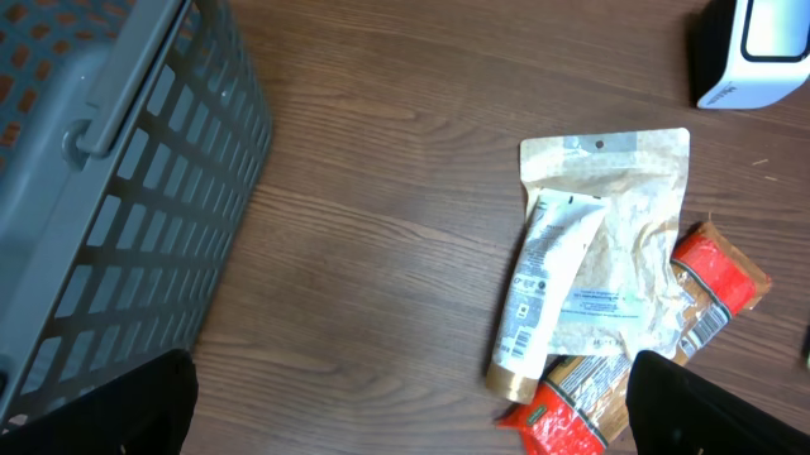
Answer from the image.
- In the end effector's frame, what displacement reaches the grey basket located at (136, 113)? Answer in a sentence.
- The TCP reaches the grey basket after a tool-frame translation of 12.3 centimetres left, 3.8 centimetres up and 11.8 centimetres forward.
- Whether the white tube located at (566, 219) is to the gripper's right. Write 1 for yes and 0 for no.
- 1
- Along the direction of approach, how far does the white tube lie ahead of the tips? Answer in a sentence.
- Only counting the approach direction, the white tube is forward of the fingertip plane by 29.9 centimetres.
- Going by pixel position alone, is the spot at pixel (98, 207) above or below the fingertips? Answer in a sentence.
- The spot at pixel (98, 207) appears above the fingertips in the 2D image.
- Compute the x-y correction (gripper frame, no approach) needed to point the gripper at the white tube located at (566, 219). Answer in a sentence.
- To center the white tube located at (566, 219) on the tool axis, the gripper moves 15.7 centimetres right and 9.8 centimetres down.
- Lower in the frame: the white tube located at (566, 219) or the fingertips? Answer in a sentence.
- In the frame, the fingertips appear lower than the white tube located at (566, 219).
